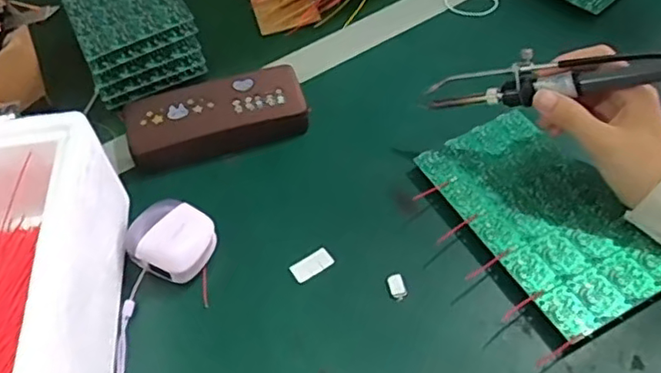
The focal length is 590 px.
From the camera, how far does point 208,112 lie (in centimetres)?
49.3

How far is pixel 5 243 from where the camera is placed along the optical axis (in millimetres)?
420

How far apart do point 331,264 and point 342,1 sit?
1.015ft

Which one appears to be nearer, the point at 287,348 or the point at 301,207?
the point at 287,348

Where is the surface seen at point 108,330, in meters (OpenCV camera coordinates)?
(-0.147, 0.095, 0.382)

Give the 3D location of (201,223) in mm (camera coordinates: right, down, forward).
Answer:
(-98, 28, 443)

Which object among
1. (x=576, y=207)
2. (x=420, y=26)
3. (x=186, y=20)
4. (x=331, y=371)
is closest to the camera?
(x=331, y=371)

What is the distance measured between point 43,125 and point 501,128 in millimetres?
351

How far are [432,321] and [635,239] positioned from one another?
153mm

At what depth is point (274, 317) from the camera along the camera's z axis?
1.380 ft

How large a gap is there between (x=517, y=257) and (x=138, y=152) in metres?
0.305

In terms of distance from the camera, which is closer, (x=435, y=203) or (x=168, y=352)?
(x=168, y=352)

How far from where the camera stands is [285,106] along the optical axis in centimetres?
50.1

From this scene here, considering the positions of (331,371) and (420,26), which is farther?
(420,26)

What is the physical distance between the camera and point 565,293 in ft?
1.341

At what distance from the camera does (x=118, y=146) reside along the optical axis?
1.703ft

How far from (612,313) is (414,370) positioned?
0.437 feet

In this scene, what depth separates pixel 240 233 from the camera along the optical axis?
0.460m

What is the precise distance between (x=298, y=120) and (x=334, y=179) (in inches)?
2.40

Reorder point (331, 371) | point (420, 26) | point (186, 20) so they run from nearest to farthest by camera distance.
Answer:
1. point (331, 371)
2. point (186, 20)
3. point (420, 26)

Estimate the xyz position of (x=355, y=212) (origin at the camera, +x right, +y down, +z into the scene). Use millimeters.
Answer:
(19, 20, 475)

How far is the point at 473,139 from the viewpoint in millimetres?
488

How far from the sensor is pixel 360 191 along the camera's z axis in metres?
0.486
